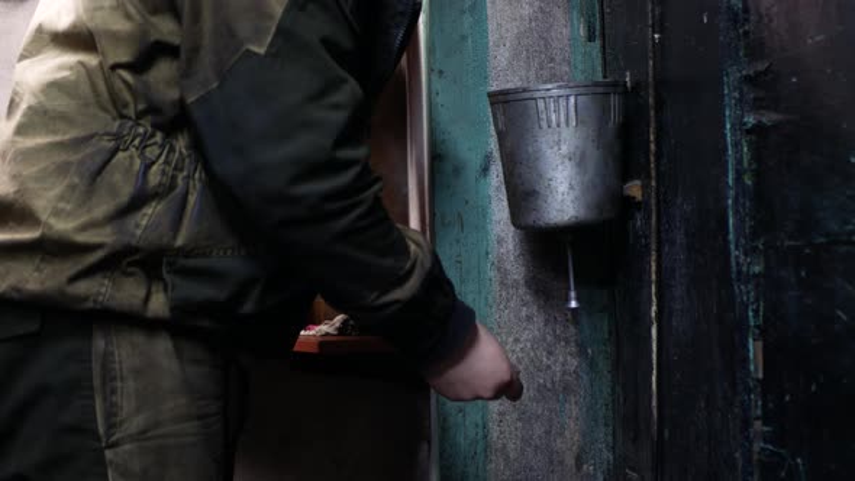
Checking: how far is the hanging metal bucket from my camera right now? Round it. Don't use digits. Six feet.
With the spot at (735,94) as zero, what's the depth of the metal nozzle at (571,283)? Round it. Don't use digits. One foot.
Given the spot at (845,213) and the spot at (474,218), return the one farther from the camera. The spot at (474,218).
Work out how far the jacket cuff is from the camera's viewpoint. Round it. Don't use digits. Five feet.
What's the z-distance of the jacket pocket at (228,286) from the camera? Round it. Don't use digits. Five feet.
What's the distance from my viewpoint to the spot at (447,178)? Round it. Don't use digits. Seven feet.
